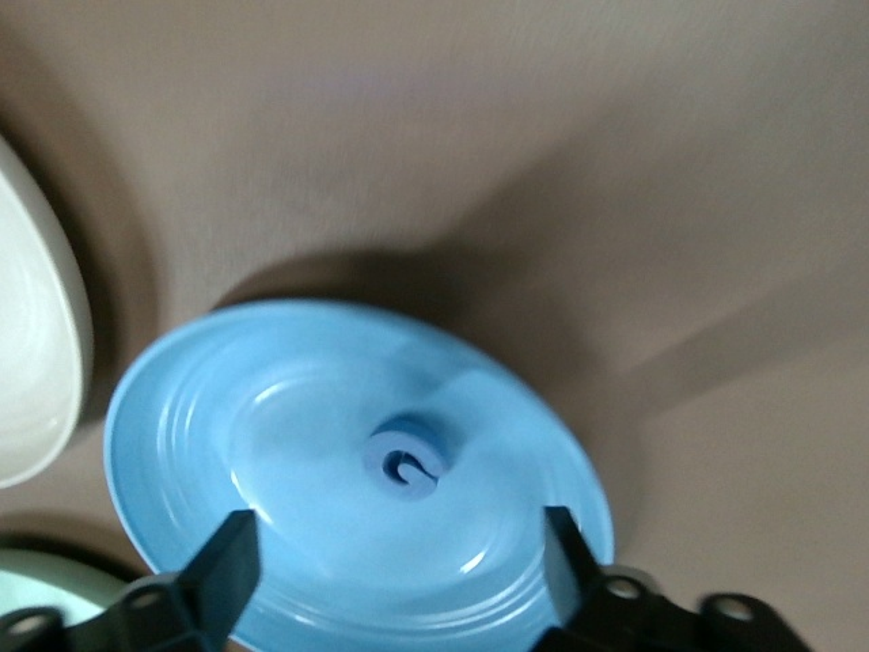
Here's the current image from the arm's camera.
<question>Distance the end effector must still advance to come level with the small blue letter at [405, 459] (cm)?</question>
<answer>3.0</answer>
